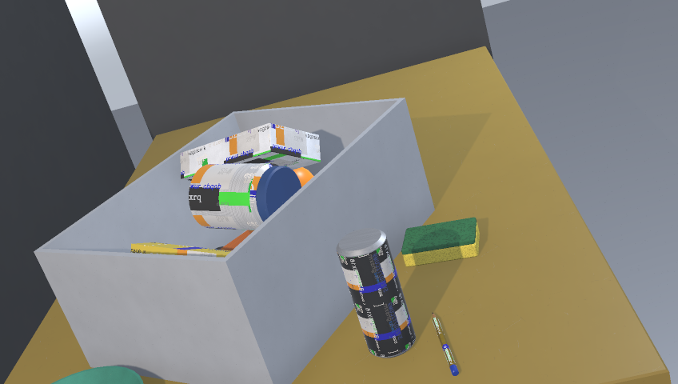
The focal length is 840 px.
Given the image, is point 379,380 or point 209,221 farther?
point 209,221

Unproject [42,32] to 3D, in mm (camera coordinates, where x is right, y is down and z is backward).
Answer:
(-582, -314, -1647)

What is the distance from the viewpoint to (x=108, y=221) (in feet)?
3.49

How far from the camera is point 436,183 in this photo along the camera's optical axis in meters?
1.25

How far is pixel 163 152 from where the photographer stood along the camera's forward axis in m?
1.77

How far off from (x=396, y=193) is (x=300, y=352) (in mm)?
270

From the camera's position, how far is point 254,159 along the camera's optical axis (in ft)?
3.53

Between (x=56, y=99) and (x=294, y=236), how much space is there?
0.91m

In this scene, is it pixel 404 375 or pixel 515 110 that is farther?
pixel 515 110

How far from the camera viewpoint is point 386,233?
1061 millimetres

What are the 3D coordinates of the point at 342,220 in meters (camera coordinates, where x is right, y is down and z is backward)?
(0.004, 0.033, -0.980)

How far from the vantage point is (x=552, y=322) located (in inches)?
34.00

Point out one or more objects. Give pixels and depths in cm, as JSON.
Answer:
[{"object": "pencil", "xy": [444, 346], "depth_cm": 86.8}, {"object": "jar", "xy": [240, 194], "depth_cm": 96.8}, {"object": "box", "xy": [255, 150], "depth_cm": 106.2}, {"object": "can", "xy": [376, 292], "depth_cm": 85.0}]

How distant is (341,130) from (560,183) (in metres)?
0.31

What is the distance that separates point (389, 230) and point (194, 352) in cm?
29.8

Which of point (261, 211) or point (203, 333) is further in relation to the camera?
point (261, 211)

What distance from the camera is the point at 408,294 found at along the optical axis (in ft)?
3.25

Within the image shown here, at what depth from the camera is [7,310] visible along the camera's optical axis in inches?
50.34
